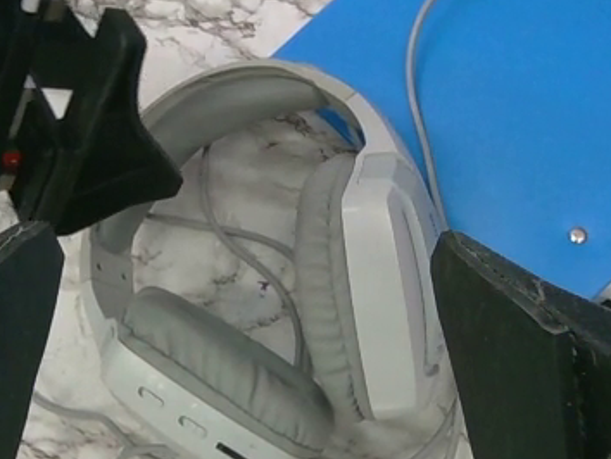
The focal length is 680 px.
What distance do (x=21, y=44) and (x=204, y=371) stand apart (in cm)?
14.7

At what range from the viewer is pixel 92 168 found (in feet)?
0.90

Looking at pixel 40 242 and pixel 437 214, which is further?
pixel 437 214

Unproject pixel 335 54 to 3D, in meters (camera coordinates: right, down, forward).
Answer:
(0.018, -0.105, 0.401)

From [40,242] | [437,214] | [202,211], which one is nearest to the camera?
[40,242]

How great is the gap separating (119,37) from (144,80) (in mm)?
222

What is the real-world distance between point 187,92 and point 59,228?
0.378 ft

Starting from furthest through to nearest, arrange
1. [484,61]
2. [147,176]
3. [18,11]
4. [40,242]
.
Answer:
[484,61]
[147,176]
[18,11]
[40,242]

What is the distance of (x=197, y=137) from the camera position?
0.38m

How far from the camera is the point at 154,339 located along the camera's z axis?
0.29 meters

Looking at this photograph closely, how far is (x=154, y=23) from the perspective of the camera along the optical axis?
1.492 feet

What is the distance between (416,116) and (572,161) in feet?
0.27

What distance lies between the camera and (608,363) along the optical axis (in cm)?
7.9

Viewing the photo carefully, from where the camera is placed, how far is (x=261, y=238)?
1.273 ft

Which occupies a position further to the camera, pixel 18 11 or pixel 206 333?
pixel 206 333

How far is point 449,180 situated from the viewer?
35.3 centimetres

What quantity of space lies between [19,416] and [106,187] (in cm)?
16.9

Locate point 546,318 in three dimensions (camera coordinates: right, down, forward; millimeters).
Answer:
(33, 12, 96)

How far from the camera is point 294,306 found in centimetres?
37.3

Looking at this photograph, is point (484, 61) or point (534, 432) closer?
point (534, 432)

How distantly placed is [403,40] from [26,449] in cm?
32.3

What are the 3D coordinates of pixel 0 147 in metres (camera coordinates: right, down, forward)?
(-0.120, -0.032, 0.258)

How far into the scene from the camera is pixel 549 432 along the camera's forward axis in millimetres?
93
